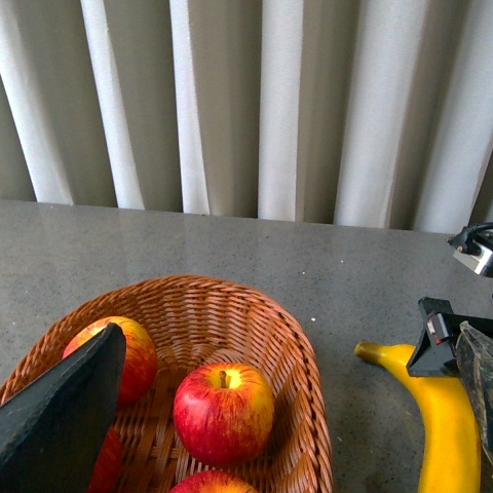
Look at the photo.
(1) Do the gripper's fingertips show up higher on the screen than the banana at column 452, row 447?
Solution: Yes.
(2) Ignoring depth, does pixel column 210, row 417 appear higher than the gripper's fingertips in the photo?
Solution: No.
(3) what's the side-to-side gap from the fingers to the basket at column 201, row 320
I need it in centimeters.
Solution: 5.6 centimeters left to line up with the basket at column 201, row 320.
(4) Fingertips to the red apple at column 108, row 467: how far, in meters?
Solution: Something like 0.223 meters.
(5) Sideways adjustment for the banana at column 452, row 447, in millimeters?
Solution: Around 140 millimeters right.
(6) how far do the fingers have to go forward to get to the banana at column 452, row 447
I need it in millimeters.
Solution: That'd be 108 millimeters.
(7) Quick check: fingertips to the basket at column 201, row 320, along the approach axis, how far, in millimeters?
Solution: About 246 millimeters.
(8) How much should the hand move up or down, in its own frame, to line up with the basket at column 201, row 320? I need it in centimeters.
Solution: The up/down offset of the basket at column 201, row 320 from the tool axis, in the gripper's frame, is 19.8 centimeters down.
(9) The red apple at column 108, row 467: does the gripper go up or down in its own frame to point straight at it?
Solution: For pointing at the red apple at column 108, row 467, the required vertical shift in gripper coordinates is down.
